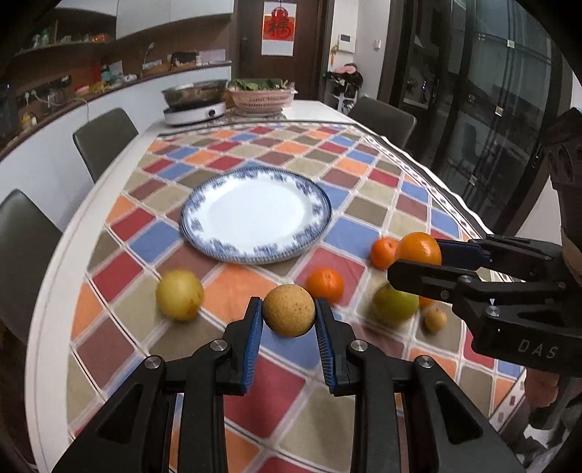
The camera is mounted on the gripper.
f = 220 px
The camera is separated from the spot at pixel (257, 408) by 0.151 m.
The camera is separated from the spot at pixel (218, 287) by 0.231 m.
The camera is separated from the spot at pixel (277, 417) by 0.146 m.
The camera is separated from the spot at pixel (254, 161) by 0.443 m.
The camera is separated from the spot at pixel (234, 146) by 0.499 m.
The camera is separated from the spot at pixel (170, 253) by 0.259 m.
